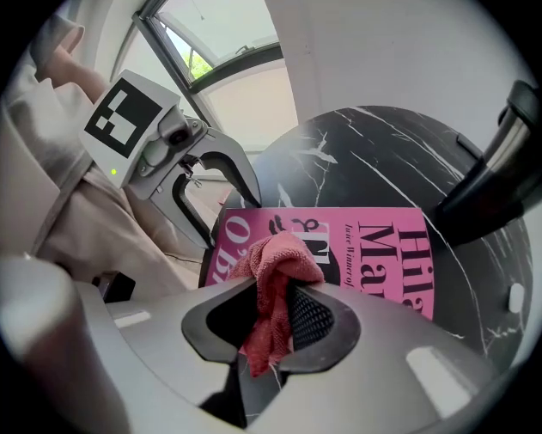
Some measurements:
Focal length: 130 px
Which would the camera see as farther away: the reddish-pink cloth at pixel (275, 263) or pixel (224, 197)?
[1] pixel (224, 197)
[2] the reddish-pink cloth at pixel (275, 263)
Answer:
[1] pixel (224, 197)
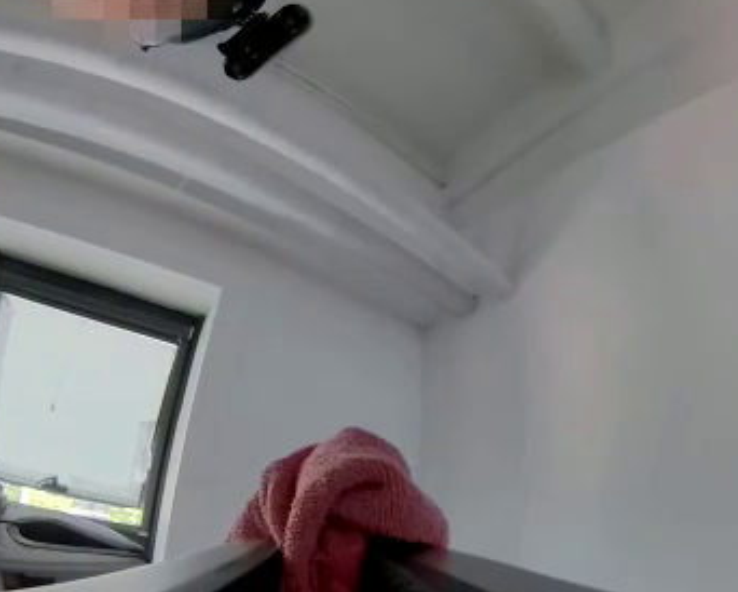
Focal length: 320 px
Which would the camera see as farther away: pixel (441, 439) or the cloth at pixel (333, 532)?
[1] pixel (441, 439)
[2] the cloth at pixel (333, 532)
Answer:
[1] pixel (441, 439)
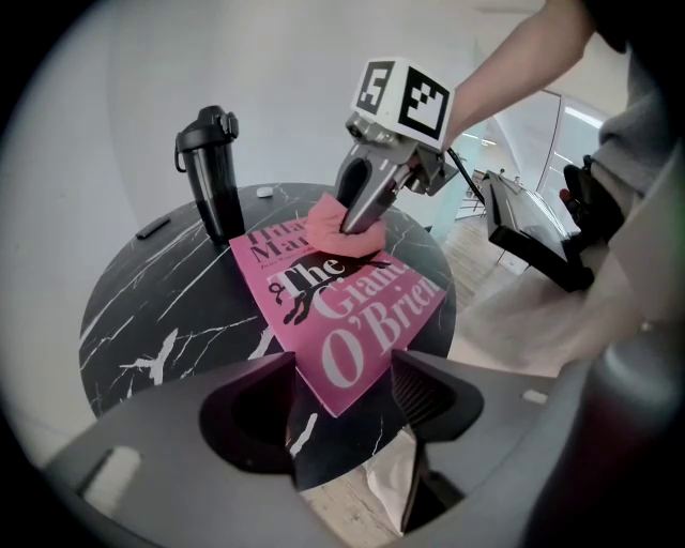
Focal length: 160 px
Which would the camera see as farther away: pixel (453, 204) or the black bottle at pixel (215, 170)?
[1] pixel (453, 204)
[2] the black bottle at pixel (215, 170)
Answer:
[1] pixel (453, 204)
